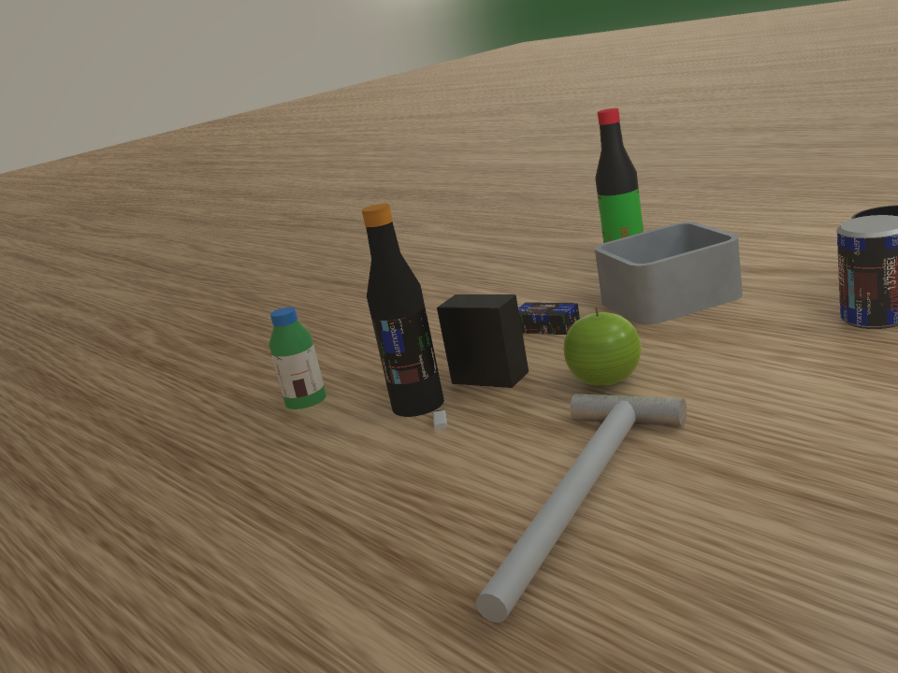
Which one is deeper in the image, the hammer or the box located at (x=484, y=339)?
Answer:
The box is deeper.
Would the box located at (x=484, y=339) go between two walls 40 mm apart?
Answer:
no
